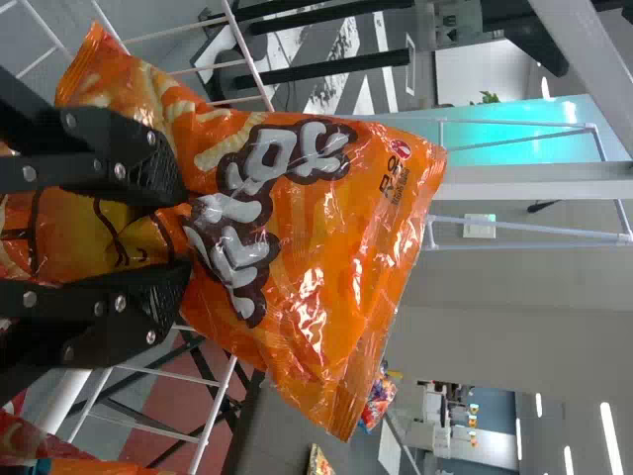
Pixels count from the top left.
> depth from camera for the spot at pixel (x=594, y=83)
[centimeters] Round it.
17
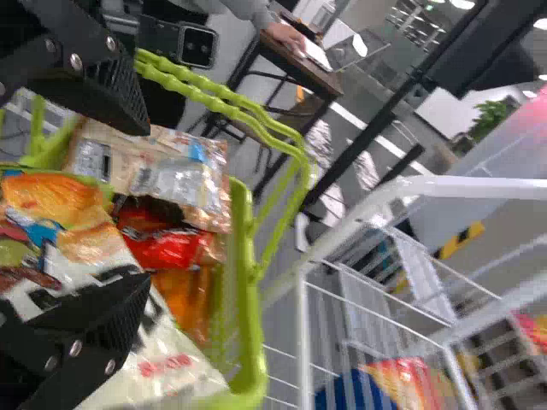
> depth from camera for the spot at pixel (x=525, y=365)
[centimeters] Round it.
100
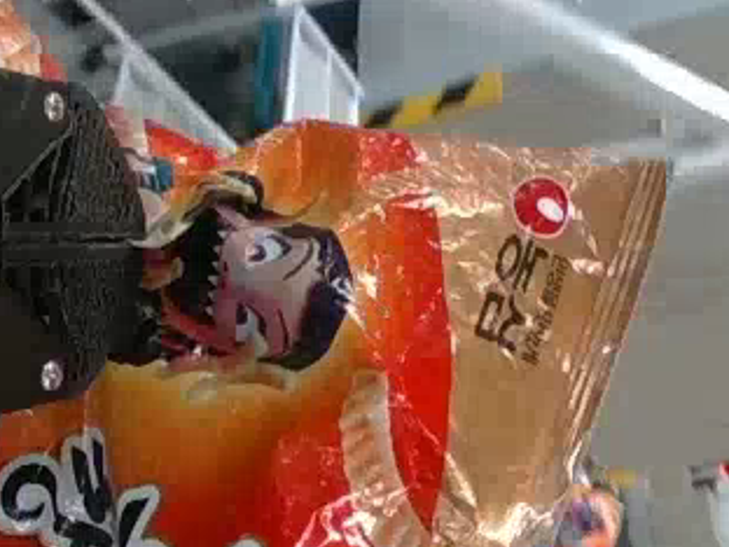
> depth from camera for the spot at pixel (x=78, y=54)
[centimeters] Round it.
197
